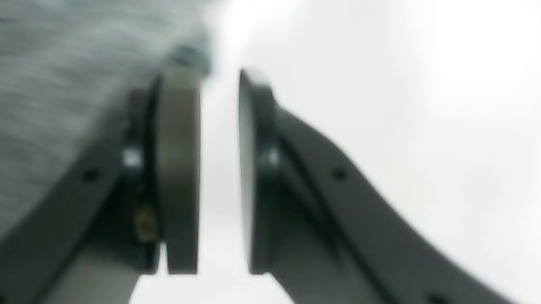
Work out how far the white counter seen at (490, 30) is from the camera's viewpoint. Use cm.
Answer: 26.4cm
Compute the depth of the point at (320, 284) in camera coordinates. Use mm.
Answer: 80mm
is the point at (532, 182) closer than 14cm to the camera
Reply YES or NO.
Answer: NO
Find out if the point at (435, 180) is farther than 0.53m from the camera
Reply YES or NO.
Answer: NO
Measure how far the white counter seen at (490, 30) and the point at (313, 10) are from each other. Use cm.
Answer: 9.2cm
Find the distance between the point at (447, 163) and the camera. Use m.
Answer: 0.247m
